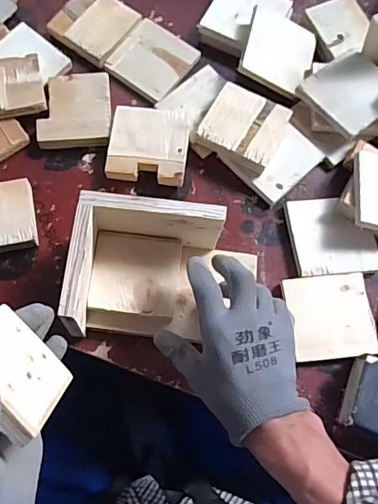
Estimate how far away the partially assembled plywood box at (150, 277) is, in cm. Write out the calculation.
Edge pixels: (67, 252), (217, 252)
Physical span ≈ 15.4 cm
Apparent span = 217 − 67 = 150 px
Focal length ≈ 480 px
Distance = focal length × physical span / apparent span = 480 × 15.4 / 150 = 49.3 cm
